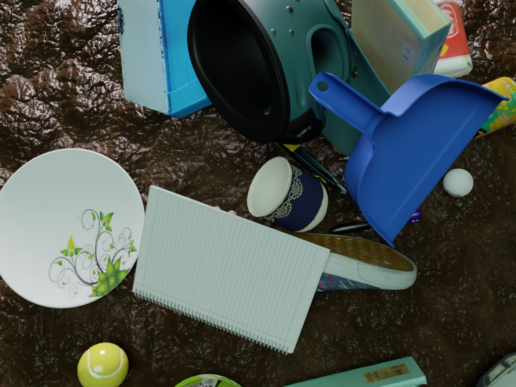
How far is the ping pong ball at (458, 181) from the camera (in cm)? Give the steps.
Edge pixels: (442, 182), (473, 182)
Physical span parallel to the image plane ≈ 4.4 cm
Span in pixels = 473 − 442 = 31 px
Focal length ≈ 490 px
Distance from the camera = focal length × physical span ÷ span in pixels = 490 × 4.4 ÷ 31 = 69.5 cm
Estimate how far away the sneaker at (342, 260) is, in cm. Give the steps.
Edge pixels: (280, 230), (415, 280)
Physical span parallel to the image plane ≈ 19.7 cm
Span in pixels = √((415 − 280)² + (280 − 230)²) = 144 px
Distance from the camera = focal length × physical span ÷ span in pixels = 490 × 19.7 ÷ 144 = 67.0 cm
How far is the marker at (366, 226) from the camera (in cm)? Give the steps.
Edge pixels: (329, 231), (422, 214)
Physical span parallel to the image plane ≈ 13.5 cm
Span in pixels = √((422 − 329)² + (231 − 214)²) = 95 px
Distance from the camera = focal length × physical span ÷ span in pixels = 490 × 13.5 ÷ 95 = 69.6 cm
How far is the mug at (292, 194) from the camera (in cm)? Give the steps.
Edge pixels: (252, 180), (324, 216)
Physical span parallel to the image plane ≈ 11.3 cm
Span in pixels = √((324 − 252)² + (216 − 180)²) = 80 px
Distance from the camera = focal length × physical span ÷ span in pixels = 490 × 11.3 ÷ 80 = 69.2 cm
